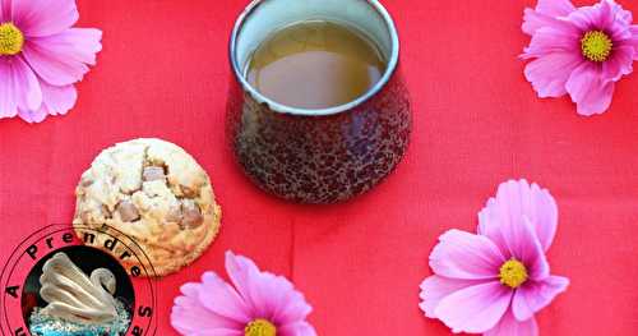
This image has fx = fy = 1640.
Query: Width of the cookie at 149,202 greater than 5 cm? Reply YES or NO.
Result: YES
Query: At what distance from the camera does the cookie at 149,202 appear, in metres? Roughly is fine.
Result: That's 0.79 m.
